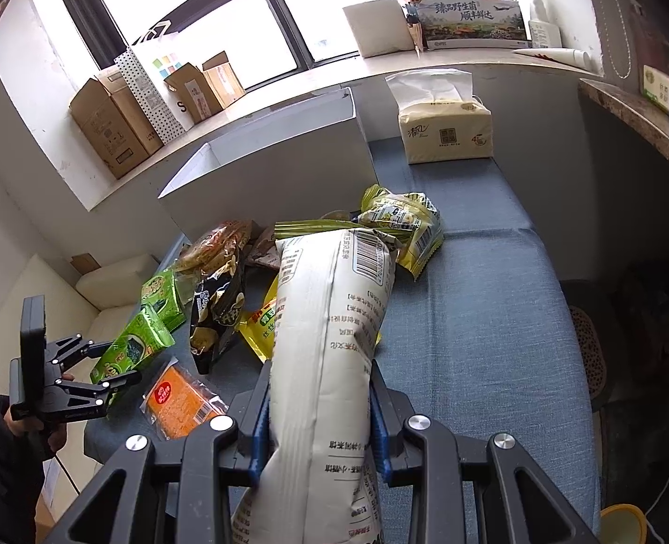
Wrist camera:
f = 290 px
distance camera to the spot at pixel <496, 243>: 26 cm.
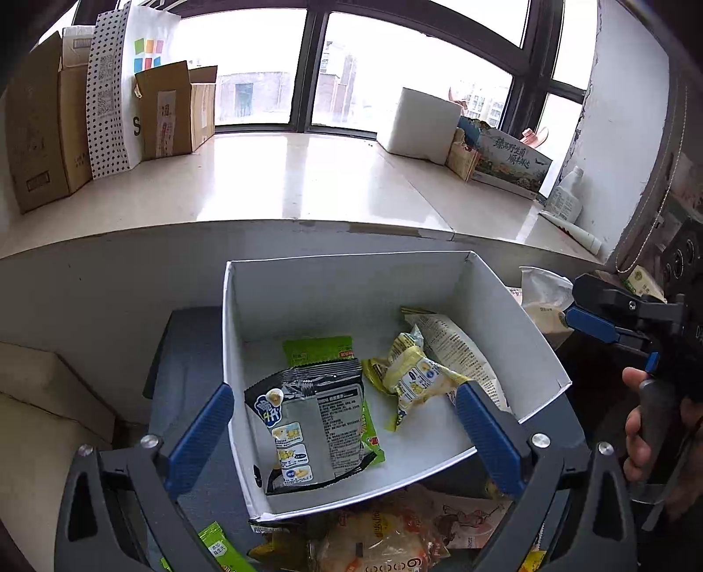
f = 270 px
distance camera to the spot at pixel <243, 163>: 39 cm.
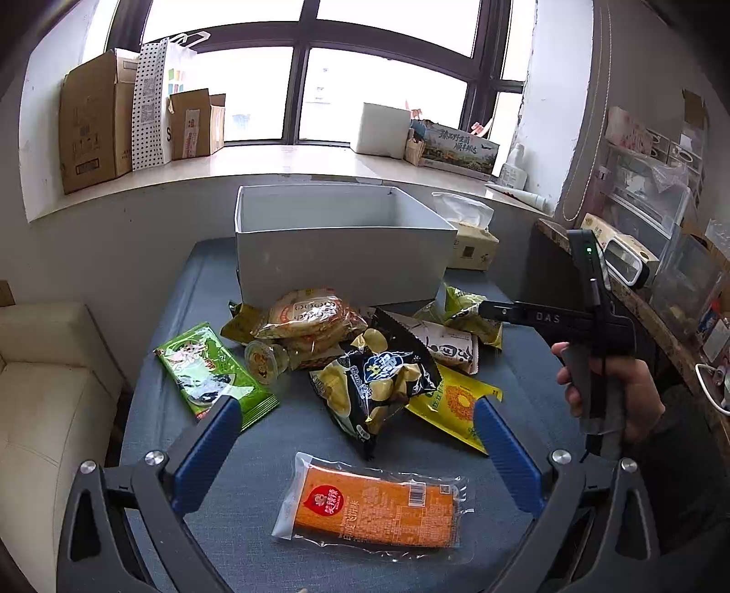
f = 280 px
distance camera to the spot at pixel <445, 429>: 25 cm.
